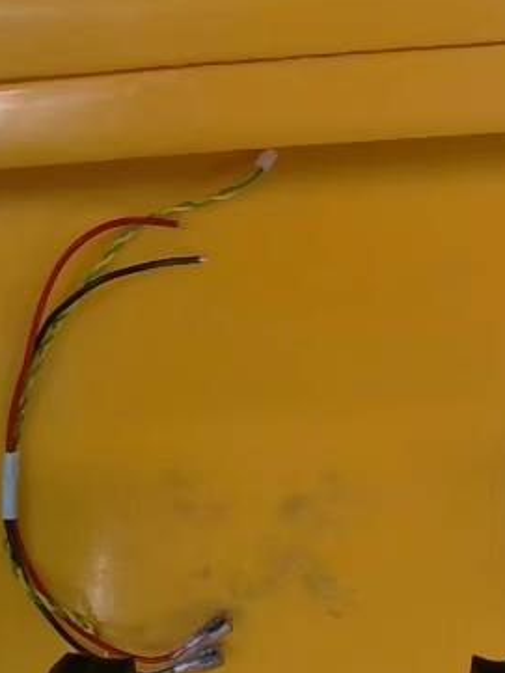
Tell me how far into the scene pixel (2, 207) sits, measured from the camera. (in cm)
Somewhere near 20.8 cm.
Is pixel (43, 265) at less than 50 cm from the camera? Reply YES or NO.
YES
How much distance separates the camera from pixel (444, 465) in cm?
It's roughly 22.2 cm from the lens.
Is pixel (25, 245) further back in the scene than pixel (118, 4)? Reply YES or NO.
YES
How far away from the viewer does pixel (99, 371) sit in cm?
About 22.2 cm from the camera.
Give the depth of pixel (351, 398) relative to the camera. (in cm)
It's roughly 21.8 cm from the lens.
